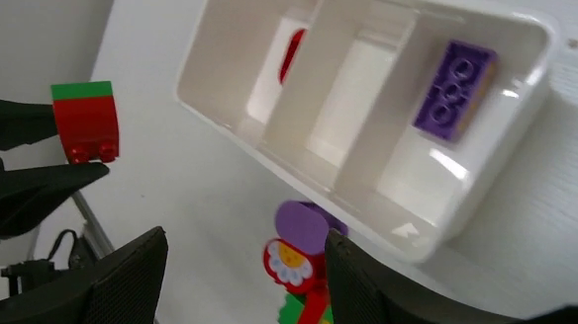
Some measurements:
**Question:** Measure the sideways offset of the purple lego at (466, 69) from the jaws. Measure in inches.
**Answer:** Maybe 5.8 inches to the right.

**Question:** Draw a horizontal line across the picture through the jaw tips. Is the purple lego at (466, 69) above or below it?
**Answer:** The purple lego at (466, 69) appears above the jaw tips in the picture.

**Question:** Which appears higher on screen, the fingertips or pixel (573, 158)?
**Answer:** Pixel (573, 158) is higher in the shot.

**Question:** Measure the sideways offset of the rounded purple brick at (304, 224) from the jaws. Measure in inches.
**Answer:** Maybe 1.7 inches to the right.

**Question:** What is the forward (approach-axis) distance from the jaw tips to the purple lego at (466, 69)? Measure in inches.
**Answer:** Roughly 6.0 inches.

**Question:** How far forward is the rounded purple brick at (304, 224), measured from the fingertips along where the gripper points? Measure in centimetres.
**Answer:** 11.6 centimetres or so.

